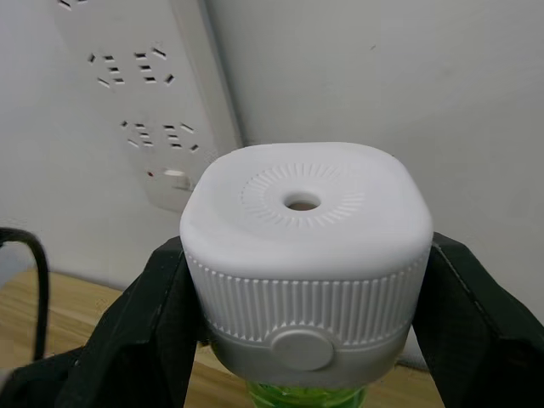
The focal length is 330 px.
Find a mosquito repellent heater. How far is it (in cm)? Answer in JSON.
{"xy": [304, 255], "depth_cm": 6.1}
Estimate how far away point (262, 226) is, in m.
0.069
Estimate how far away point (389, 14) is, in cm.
15.6
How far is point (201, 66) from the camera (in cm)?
17.8
